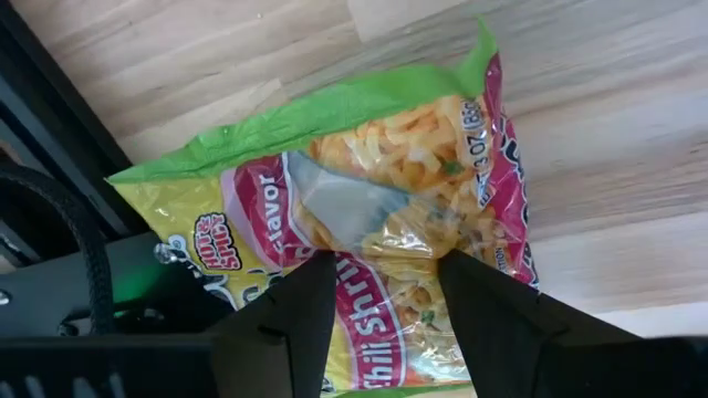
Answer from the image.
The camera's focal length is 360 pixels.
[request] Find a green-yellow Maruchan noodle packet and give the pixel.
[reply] (386, 189)
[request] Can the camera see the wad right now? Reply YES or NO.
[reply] NO
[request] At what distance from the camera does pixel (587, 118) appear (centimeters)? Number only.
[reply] 10.2
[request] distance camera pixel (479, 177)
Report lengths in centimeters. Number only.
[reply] 9.1
